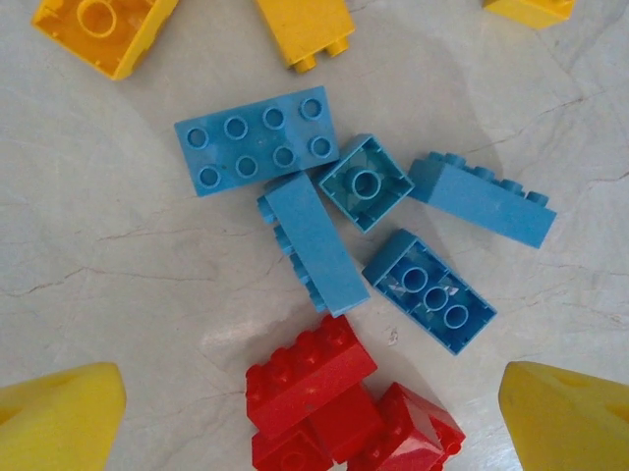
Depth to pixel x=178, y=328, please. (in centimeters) Depth: 19.6 cm.
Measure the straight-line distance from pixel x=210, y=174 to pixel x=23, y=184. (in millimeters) It's about 85 mm.
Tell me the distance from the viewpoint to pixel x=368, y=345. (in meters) Depth: 0.216 m.
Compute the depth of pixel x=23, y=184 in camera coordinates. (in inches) Roughly 6.6 in from the viewpoint.
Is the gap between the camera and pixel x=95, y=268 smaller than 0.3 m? Yes
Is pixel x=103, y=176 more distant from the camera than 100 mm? Yes
